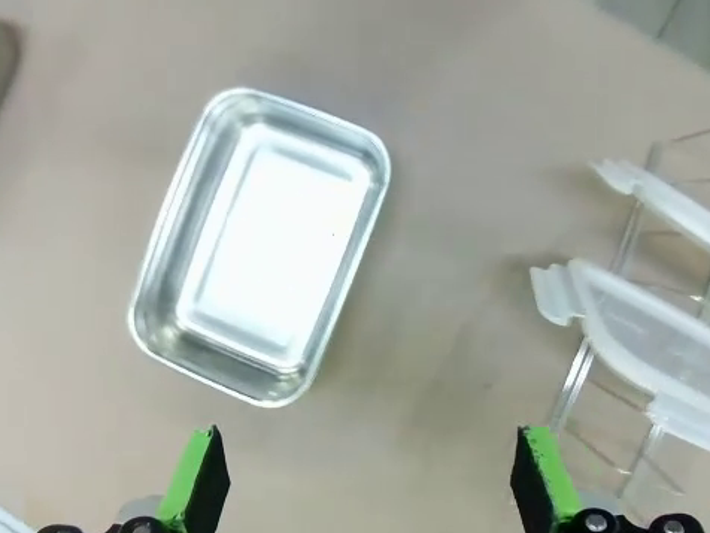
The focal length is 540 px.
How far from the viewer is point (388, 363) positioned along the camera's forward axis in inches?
15.00

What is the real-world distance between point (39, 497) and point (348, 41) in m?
0.469

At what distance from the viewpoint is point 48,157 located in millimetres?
391

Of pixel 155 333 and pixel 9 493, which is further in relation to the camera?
pixel 9 493

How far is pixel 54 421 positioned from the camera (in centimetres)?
39.6

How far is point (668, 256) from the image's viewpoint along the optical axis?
0.369 m

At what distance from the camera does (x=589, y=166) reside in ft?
1.218

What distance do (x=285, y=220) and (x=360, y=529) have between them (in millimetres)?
241

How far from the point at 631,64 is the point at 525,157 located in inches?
4.88

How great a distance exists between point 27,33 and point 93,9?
7.0 cm

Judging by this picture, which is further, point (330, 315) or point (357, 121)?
point (357, 121)

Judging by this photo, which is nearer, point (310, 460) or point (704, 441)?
point (704, 441)

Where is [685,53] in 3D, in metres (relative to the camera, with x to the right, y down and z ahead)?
(0.893, -0.574, 1.192)

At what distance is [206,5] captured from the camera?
382 millimetres

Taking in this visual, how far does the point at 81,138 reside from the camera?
15.31 inches

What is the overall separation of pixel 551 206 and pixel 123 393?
355mm

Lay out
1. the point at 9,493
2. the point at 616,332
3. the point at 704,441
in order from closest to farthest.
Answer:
the point at 704,441 < the point at 616,332 < the point at 9,493

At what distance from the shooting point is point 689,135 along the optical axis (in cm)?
36.7

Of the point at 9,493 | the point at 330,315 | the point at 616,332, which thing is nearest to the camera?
the point at 330,315

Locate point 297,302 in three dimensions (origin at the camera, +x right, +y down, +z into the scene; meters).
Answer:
(-0.040, 0.025, 0.381)

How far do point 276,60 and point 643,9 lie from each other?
1.285 metres

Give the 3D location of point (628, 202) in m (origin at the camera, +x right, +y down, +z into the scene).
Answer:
(0.206, -0.048, 0.371)

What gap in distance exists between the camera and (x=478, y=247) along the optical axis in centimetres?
37.7
